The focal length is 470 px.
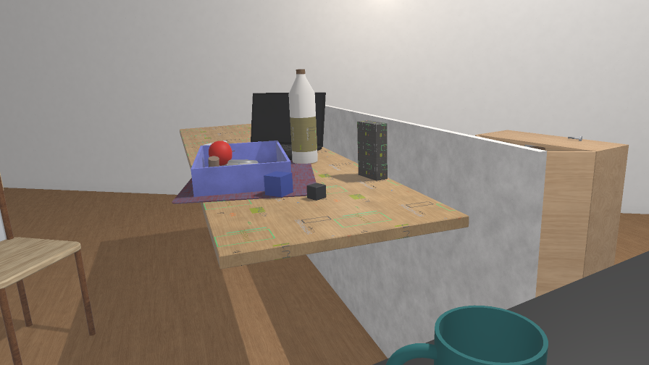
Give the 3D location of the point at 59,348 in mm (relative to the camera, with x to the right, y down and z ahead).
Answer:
(-1204, 754, 2111)

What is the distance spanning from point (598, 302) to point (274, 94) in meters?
1.580

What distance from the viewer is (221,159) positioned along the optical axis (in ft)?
4.864

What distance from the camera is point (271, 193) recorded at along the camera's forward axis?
1.199m

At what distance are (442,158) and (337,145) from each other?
912 millimetres

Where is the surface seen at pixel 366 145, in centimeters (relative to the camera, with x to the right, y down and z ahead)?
(12.0, -10.7, 133.9)

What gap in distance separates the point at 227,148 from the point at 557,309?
1.165 m

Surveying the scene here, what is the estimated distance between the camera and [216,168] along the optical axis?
121.5cm

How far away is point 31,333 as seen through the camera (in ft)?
7.365

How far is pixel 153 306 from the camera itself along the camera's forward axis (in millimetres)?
2453

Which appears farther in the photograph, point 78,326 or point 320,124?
point 78,326

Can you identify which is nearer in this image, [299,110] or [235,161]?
[235,161]

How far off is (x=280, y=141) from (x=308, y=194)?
78.5 centimetres

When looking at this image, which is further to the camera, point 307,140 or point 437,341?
point 307,140

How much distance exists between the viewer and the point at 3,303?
1.760 m

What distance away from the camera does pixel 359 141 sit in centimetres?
136.5

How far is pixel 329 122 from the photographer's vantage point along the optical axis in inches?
90.35

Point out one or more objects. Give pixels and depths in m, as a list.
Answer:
- bottle [303, 120]: 1.541 m
- cube [278, 184]: 1.181 m
- box [372, 150]: 1.314 m
